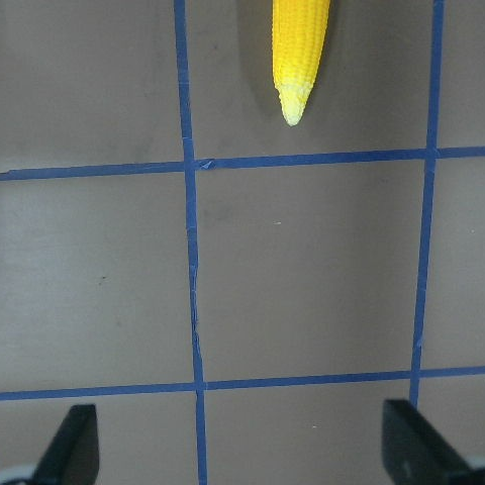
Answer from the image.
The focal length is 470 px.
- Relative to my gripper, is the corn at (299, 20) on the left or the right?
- right
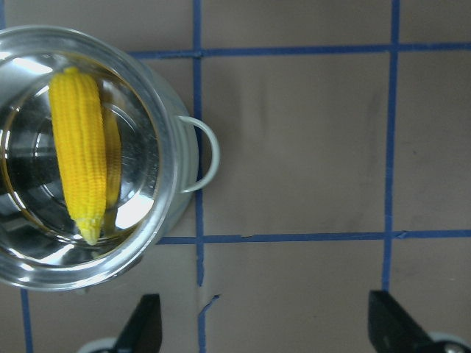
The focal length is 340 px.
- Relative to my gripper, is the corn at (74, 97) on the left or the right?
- left
